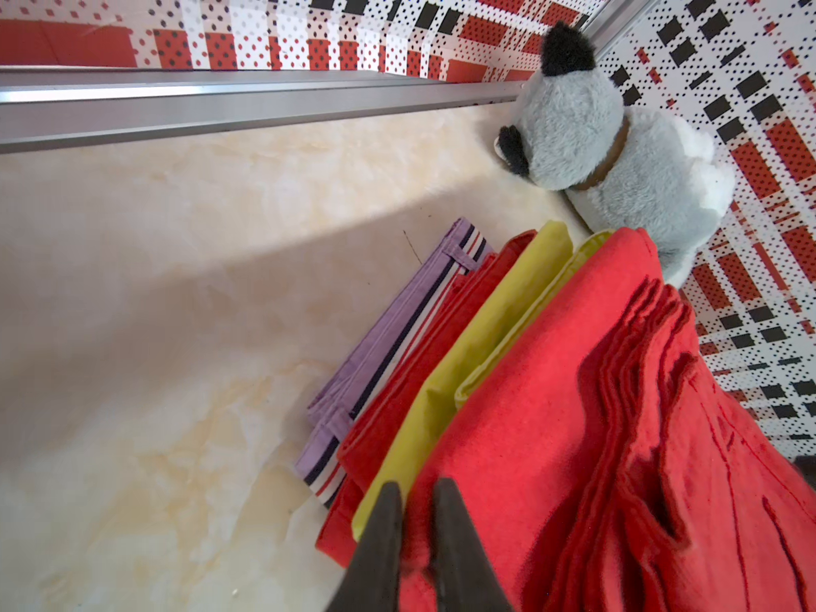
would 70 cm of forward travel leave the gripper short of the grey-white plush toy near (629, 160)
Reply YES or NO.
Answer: NO
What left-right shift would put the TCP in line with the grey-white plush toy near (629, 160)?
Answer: 21.3 cm right
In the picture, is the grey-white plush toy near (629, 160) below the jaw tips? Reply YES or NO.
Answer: NO
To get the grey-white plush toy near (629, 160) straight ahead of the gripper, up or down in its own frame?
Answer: up
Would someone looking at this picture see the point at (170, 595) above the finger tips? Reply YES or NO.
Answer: NO
